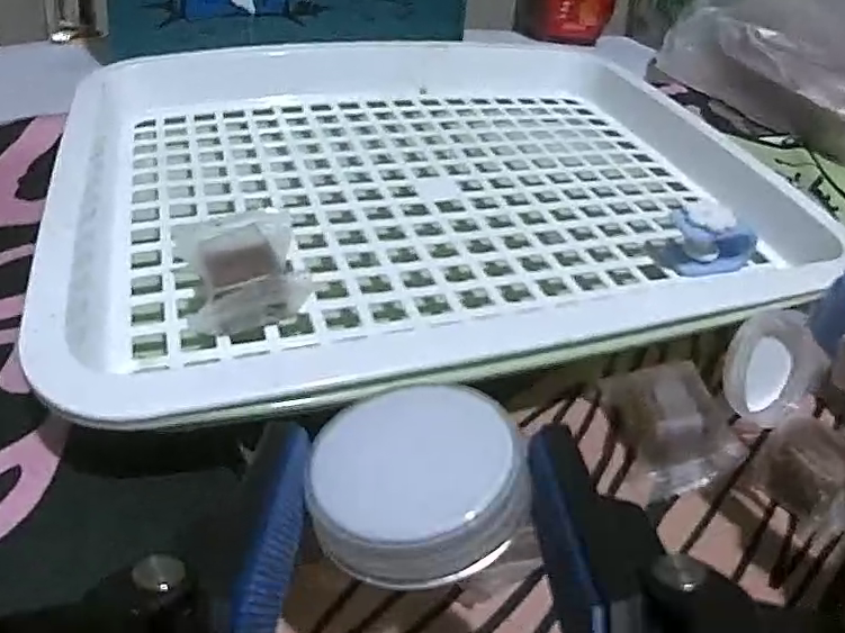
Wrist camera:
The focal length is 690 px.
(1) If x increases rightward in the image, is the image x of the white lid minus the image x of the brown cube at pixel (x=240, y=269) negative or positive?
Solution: positive
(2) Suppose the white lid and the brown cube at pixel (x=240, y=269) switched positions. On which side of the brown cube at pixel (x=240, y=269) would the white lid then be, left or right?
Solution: left
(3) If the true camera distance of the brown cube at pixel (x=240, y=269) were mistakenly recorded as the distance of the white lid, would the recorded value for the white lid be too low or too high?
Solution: too high
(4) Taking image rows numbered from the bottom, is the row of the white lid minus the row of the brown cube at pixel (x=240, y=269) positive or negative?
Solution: negative
